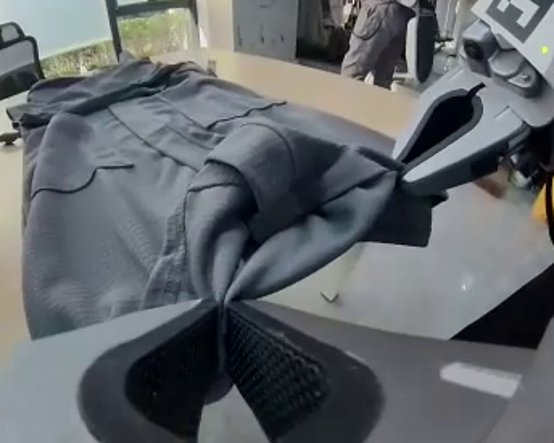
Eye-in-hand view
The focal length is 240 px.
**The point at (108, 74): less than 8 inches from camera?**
No

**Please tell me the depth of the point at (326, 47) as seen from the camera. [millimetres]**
Somewhere near 2727 millimetres.

